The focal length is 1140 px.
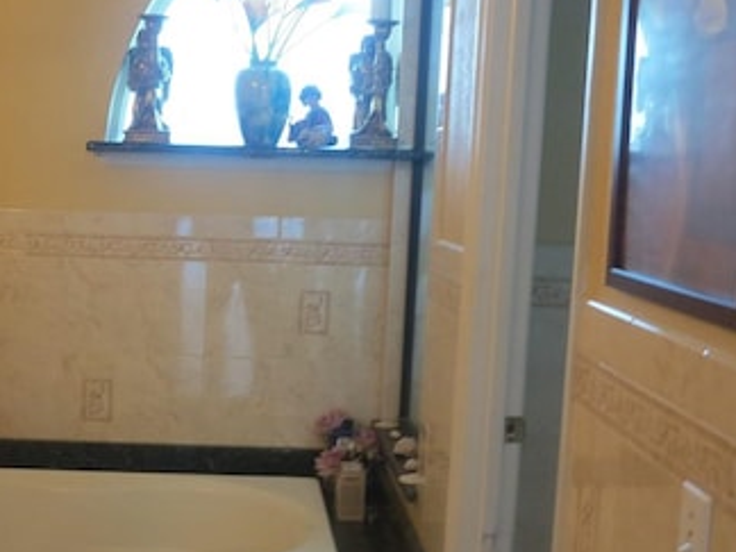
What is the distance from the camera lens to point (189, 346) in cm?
352

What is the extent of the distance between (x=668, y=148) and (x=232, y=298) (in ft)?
7.56

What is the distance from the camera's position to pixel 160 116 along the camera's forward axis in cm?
340

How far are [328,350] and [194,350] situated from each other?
0.42 m

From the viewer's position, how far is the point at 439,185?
9.51 feet

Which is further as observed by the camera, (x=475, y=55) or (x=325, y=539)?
(x=325, y=539)

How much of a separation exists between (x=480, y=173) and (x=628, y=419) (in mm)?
1009

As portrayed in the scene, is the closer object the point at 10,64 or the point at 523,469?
the point at 523,469

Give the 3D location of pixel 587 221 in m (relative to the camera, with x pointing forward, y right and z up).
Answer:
(1.64, 0.30, 0.07)

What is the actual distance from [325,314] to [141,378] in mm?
611

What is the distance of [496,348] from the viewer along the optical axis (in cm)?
239

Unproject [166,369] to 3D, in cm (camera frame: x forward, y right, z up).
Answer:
(352, -63, -29)

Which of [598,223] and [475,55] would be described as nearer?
[598,223]

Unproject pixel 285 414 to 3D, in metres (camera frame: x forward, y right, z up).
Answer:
(3.58, -0.26, -0.44)

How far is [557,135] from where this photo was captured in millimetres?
2829

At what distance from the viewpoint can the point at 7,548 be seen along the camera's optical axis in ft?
10.9

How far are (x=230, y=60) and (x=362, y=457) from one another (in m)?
1.29

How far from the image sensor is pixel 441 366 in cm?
275

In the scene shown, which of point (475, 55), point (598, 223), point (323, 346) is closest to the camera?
point (598, 223)

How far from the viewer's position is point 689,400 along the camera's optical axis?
1282 millimetres

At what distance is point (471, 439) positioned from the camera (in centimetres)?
242

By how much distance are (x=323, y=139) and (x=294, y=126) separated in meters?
0.11

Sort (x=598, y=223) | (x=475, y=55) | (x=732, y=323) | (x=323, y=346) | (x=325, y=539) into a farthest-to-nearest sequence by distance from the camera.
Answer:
1. (x=323, y=346)
2. (x=325, y=539)
3. (x=475, y=55)
4. (x=598, y=223)
5. (x=732, y=323)
